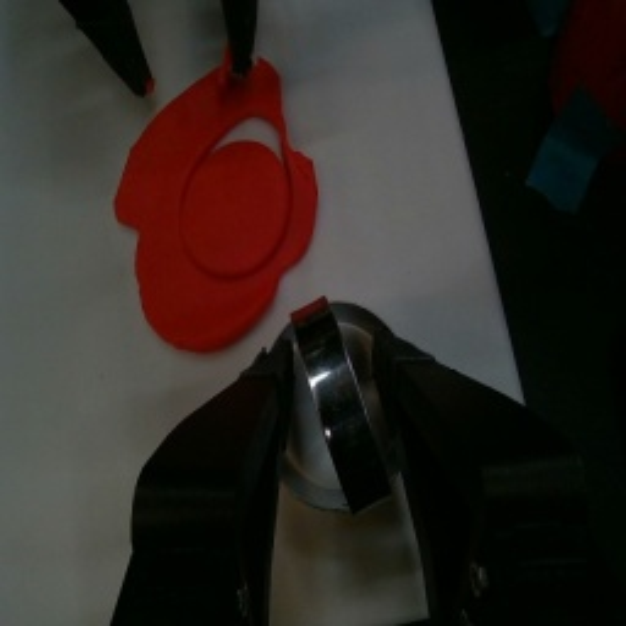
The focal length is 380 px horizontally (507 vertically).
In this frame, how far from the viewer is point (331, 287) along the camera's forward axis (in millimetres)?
157

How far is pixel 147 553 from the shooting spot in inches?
2.75

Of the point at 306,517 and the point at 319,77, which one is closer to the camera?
the point at 306,517

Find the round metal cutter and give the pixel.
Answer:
(331,429)

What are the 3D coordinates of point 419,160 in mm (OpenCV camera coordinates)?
(46, -49, 161)

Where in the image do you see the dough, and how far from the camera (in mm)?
(216,221), 163 mm

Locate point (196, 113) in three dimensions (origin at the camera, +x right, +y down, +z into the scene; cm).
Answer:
(-5.2, -6.8, 17.4)

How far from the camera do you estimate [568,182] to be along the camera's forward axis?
0.156 metres

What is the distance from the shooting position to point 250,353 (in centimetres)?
15.7

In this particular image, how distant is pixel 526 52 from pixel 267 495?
0.175m

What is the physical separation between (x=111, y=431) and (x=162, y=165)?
0.294ft

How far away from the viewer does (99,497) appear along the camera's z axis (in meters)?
0.155

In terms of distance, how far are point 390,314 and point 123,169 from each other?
0.131 metres

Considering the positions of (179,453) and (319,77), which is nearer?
(179,453)

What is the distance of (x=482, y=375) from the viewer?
145 millimetres

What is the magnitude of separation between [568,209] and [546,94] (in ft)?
0.131

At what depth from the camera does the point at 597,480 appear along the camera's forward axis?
137 millimetres

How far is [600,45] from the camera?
129mm
